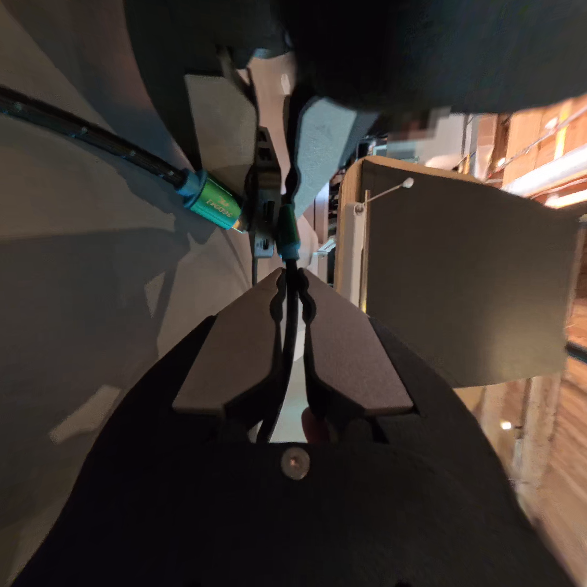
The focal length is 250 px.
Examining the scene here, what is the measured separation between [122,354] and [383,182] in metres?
0.314

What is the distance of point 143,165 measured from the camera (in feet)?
0.319

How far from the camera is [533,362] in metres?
0.407

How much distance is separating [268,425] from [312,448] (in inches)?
2.49

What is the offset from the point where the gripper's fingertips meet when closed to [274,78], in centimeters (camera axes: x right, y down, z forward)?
(-2.0, -21.9, 11.4)

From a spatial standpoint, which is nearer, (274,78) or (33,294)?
(33,294)

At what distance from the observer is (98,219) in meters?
0.099

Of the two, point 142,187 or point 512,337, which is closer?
point 142,187

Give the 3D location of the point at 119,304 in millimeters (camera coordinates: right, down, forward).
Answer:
(-77, 5, 109)

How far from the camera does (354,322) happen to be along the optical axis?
9.3 centimetres

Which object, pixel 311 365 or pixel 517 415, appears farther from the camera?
pixel 517 415

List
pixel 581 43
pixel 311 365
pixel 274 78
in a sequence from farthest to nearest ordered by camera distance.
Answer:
1. pixel 274 78
2. pixel 311 365
3. pixel 581 43

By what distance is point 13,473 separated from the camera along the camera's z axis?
78 mm

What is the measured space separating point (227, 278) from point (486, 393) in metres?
6.143

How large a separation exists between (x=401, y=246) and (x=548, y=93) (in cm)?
29.3

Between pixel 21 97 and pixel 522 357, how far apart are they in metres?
0.574

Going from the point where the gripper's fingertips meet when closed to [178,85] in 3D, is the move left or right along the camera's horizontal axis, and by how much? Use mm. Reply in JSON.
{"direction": "left", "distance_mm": 39}

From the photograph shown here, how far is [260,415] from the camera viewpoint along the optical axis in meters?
0.072

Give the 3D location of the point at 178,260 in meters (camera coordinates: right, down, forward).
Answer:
(-0.066, -0.019, 0.142)

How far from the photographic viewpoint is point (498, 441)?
15.354 ft

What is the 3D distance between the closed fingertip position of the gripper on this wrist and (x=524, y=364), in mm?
464

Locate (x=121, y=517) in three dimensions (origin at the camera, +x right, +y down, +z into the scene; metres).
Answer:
(-0.030, 0.039, 0.043)

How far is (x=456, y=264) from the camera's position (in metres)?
0.338

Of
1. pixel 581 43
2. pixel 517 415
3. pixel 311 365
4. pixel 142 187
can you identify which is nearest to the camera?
pixel 581 43

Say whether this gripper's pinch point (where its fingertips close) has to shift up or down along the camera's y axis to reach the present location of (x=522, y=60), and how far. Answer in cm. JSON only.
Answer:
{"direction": "up", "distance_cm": 2.0}

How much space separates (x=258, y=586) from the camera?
0.036 m
